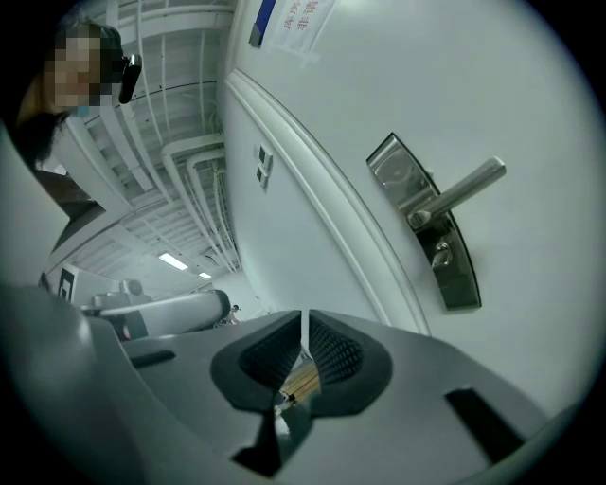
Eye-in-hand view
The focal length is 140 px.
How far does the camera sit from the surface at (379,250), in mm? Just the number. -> 289
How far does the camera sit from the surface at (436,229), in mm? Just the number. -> 173
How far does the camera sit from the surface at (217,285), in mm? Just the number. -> 3946
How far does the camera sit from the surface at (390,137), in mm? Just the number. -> 176
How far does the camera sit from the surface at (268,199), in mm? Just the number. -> 665
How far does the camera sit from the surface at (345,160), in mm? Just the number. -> 267
